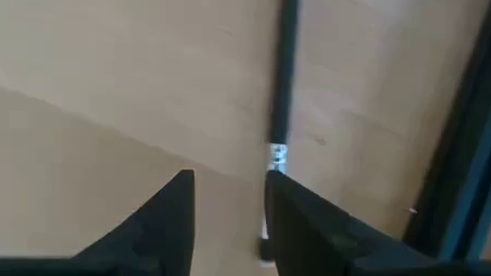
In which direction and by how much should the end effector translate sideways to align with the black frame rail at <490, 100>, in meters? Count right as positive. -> 0.118
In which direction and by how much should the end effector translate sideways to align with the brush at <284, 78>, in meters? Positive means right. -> 0.027
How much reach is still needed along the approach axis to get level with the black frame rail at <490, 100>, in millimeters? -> 53
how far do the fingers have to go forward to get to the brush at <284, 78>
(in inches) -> 2.3
